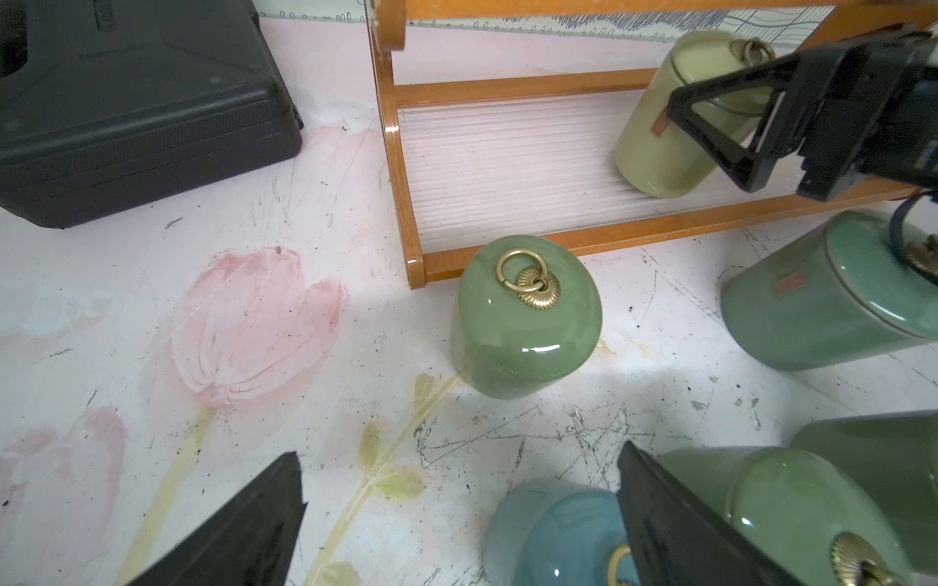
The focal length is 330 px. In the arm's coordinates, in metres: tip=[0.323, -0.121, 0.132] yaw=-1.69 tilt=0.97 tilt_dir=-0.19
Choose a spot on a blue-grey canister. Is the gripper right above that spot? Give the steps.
Blue-grey canister: at (554, 532)
Going straight down, the gripper lands at: (444, 473)
Gap right in the image ≈ 0.038 m
Gap up in the image ≈ -0.019 m
Image right, in the arm's axes = (cos(yaw), sin(yaw)) = (cos(-1.69), sin(-1.69)) = (-0.119, -0.993)
Image up, in the arm's axes = (-sin(yaw), cos(yaw)) = (0.993, -0.119)
Move = gap right × image right + gap up × image up = 0.038 × (-0.119, -0.993) + (-0.019) × (0.993, -0.119) = (-0.023, -0.035) m
New position = tip + move = (0.323, -0.121) + (-0.023, -0.035) = (0.300, -0.156) m
Distance to move = √((-0.023)² + (-0.035)²) = 0.042 m
Lined up (within 0.02 m)? 0.042 ≥ 0.02, so no
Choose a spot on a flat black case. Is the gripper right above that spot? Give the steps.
Flat black case: at (126, 100)
Going straight down, the gripper lands at: (444, 473)
Gap right in the image ≈ -0.213 m
Gap up in the image ≈ 0.199 m
Image right, in the arm's axes = (cos(yaw), sin(yaw)) = (cos(-1.69), sin(-1.69)) = (-0.119, -0.993)
Image up, in the arm's axes = (-sin(yaw), cos(yaw)) = (0.993, -0.119)
Move = gap right × image right + gap up × image up = -0.213 × (-0.119, -0.993) + 0.199 × (0.993, -0.119) = (0.223, 0.188) m
New position = tip + move = (0.323, -0.121) + (0.223, 0.188) = (0.546, 0.067) m
Distance to move = √(0.223² + 0.188²) = 0.292 m
Lined up (within 0.02 m)? 0.292 ≥ 0.02, so no
